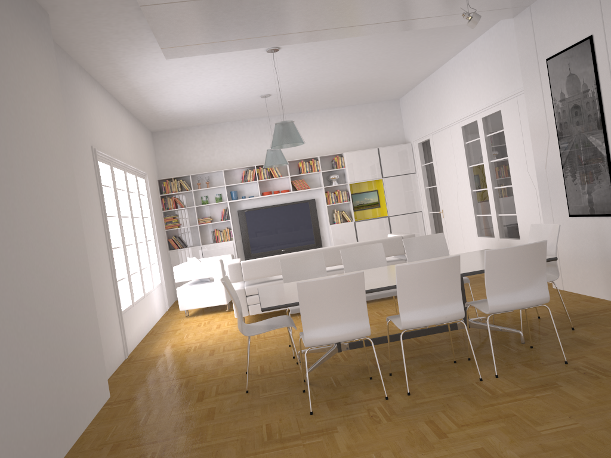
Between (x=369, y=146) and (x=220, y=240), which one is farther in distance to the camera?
(x=369, y=146)

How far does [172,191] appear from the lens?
10748 mm

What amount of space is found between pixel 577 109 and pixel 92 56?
5314 millimetres

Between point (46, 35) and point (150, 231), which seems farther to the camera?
point (150, 231)

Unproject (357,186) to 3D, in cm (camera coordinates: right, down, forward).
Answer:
(113, -67, 1143)

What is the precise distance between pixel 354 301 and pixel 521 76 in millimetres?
4562

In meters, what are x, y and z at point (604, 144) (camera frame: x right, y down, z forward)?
(2.92, -0.72, 5.16)

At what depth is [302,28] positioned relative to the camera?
5646mm

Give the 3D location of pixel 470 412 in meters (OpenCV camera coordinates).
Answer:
(1.03, 1.21, 3.29)

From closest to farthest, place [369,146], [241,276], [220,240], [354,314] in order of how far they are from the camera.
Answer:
1. [354,314]
2. [241,276]
3. [220,240]
4. [369,146]

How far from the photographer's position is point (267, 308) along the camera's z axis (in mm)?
3998

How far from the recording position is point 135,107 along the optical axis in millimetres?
8694

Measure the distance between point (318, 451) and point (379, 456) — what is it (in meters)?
0.38

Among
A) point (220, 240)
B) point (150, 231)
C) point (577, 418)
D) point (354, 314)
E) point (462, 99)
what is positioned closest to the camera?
point (577, 418)

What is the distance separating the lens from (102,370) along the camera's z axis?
469 cm

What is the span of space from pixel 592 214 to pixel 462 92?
360 cm

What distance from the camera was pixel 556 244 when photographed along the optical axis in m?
4.67

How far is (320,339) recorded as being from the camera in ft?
12.1

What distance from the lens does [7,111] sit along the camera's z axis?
3.54 metres

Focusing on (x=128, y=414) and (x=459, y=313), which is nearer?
(x=459, y=313)

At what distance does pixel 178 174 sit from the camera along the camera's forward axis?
36.4ft

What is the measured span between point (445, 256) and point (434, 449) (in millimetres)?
2709

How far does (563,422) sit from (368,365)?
1527 mm
